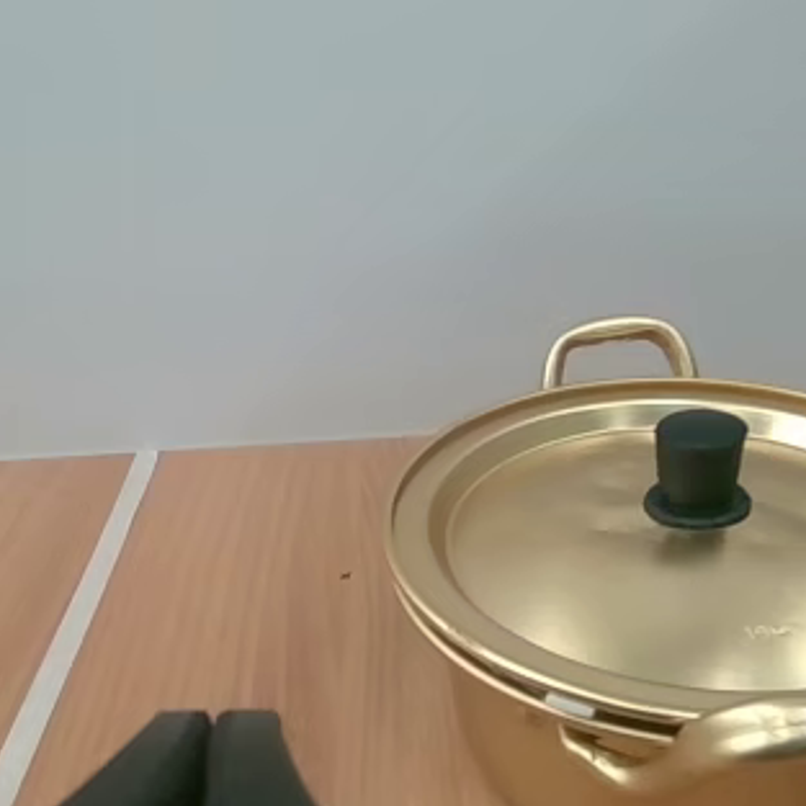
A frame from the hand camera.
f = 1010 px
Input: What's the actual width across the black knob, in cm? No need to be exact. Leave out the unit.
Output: 2
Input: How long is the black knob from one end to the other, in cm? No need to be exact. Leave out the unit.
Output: 3
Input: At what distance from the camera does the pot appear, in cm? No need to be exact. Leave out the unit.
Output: 21
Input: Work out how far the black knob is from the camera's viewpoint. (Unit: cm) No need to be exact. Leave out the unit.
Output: 26
